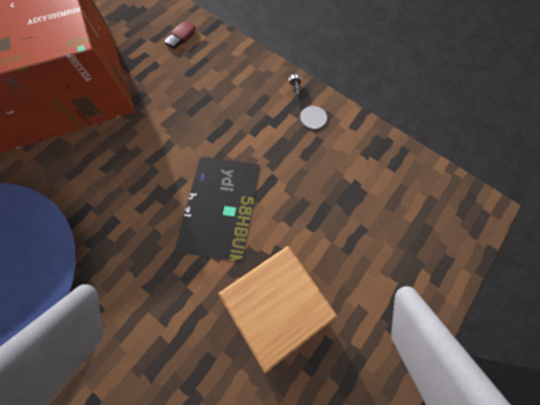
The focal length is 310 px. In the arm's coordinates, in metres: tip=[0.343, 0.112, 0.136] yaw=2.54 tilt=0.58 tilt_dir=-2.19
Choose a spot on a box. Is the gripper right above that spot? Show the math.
Box: at (32, 58)
Spot straight below the gripper: (260, 315)
Error right in the picture ≈ -0.164 m
Error up in the picture ≈ 0.166 m
Picture right, in the arm's axes = (cos(yaw), sin(yaw)) = (cos(2.54), sin(2.54)) = (-0.824, 0.566)
Picture up, in the arm's axes = (-sin(yaw), cos(yaw)) = (-0.566, -0.824)
Move = error right × picture right + error up × picture up = -0.164 × (-0.824, 0.566) + 0.166 × (-0.566, -0.824) = (0.041, -0.230) m
New position = tip + move = (0.343, 0.112) + (0.041, -0.230) = (0.384, -0.118) m
Distance to move = √(0.041² + (-0.230)²) = 0.234 m
Lined up (within 0.02 m)? 0.234 ≥ 0.02, so no
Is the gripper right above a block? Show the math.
Block: at (277, 307)
Spot straight below the gripper: (260, 315)
Error right in the picture ≈ 0.010 m
Error up in the picture ≈ 0.005 m
Picture right, in the arm's axes = (cos(yaw), sin(yaw)) = (cos(2.54), sin(2.54)) = (-0.824, 0.566)
Picture up, in the arm's axes = (-sin(yaw), cos(yaw)) = (-0.566, -0.824)
Move = error right × picture right + error up × picture up = 0.010 × (-0.824, 0.566) + 0.005 × (-0.566, -0.824) = (-0.011, 0.002) m
New position = tip + move = (0.343, 0.112) + (-0.011, 0.002) = (0.332, 0.114) m
Distance to move = √((-0.011)² + 0.002²) = 0.011 m
Lined up (within 0.02 m)? 0.011 < 0.02, so yes
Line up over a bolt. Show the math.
Bolt: at (295, 83)
Spot straight below the gripper: (260, 315)
Error right in the picture ≈ 0.024 m
Error up in the picture ≈ 0.208 m
Picture right, in the arm's axes = (cos(yaw), sin(yaw)) = (cos(2.54), sin(2.54)) = (-0.824, 0.566)
Picture up, in the arm's axes = (-sin(yaw), cos(yaw)) = (-0.566, -0.824)
Move = error right × picture right + error up × picture up = 0.024 × (-0.824, 0.566) + 0.208 × (-0.566, -0.824) = (-0.138, -0.158) m
New position = tip + move = (0.343, 0.112) + (-0.138, -0.158) = (0.205, -0.046) m
Distance to move = √((-0.138)² + (-0.158)²) = 0.210 m
Lined up already (within 0.02 m)? 0.210 ≥ 0.02, so no
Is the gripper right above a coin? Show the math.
Coin: at (313, 117)
Spot straight below the gripper: (260, 315)
Error right in the picture ≈ 0.041 m
Error up in the picture ≈ 0.175 m
Picture right, in the arm's axes = (cos(yaw), sin(yaw)) = (cos(2.54), sin(2.54)) = (-0.824, 0.566)
Picture up, in the arm's axes = (-sin(yaw), cos(yaw)) = (-0.566, -0.824)
Move = error right × picture right + error up × picture up = 0.041 × (-0.824, 0.566) + 0.175 × (-0.566, -0.824) = (-0.133, -0.121) m
New position = tip + move = (0.343, 0.112) + (-0.133, -0.121) = (0.210, -0.009) m
Distance to move = √((-0.133)² + (-0.121)²) = 0.180 m
Lined up (within 0.02 m)? 0.180 ≥ 0.02, so no
